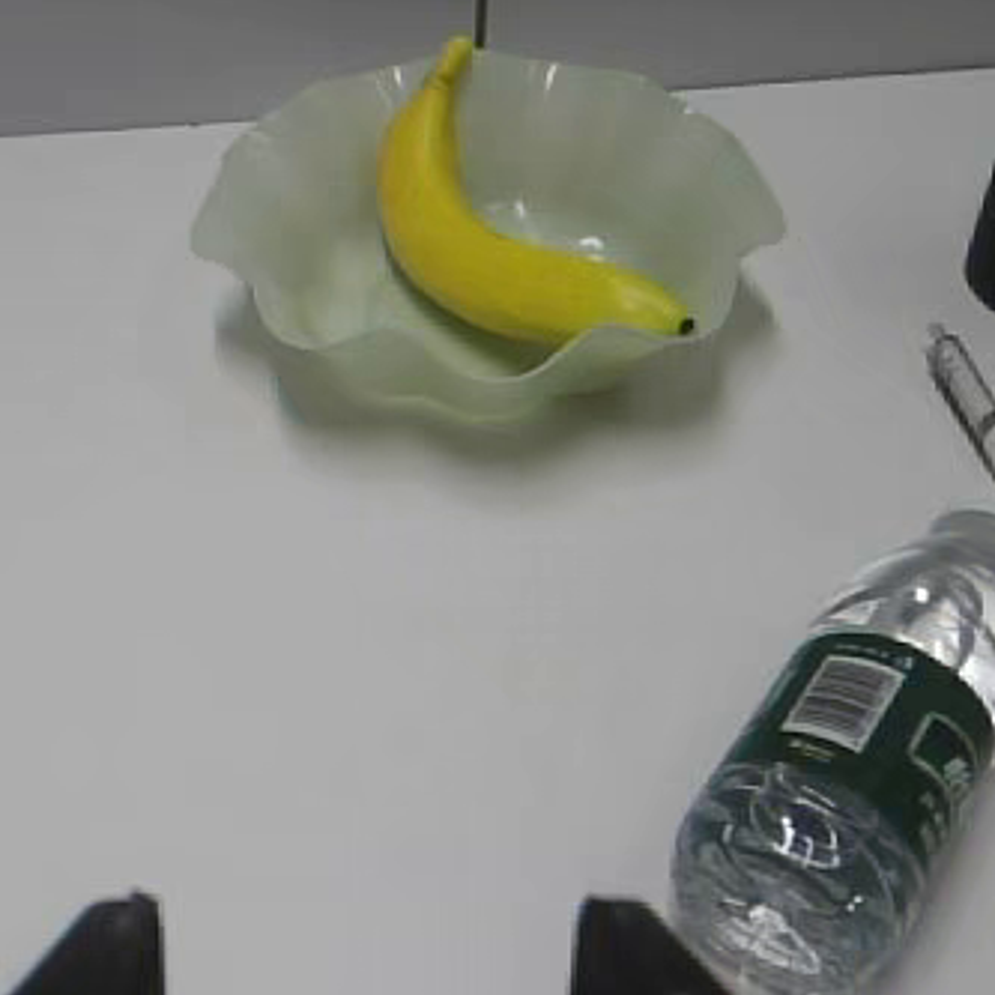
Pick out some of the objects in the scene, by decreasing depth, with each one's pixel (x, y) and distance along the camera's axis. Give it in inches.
1. pale green bowl: [602, 162]; 24.0 in
2. yellow banana: [503, 285]; 21.2 in

